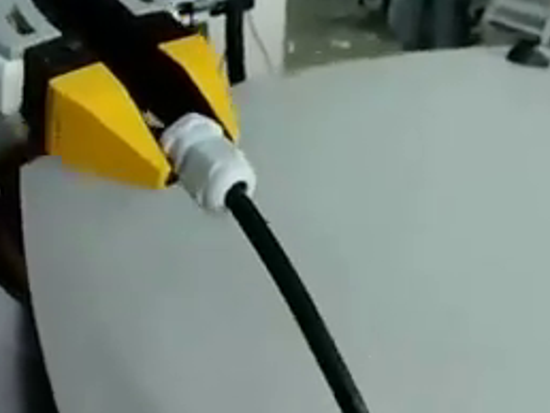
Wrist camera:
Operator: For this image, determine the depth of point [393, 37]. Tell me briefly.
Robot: Looks like 3791mm.
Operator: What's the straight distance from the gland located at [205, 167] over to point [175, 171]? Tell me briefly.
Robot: Approximately 12mm.
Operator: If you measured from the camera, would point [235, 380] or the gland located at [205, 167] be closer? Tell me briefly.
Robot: The gland located at [205, 167], it seems.
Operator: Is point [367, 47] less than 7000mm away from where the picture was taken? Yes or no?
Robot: yes
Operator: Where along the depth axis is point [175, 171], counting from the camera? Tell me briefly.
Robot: I'd estimate 132mm.
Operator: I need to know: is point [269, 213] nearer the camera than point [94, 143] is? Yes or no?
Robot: no
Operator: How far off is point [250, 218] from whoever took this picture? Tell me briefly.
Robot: Around 117mm.
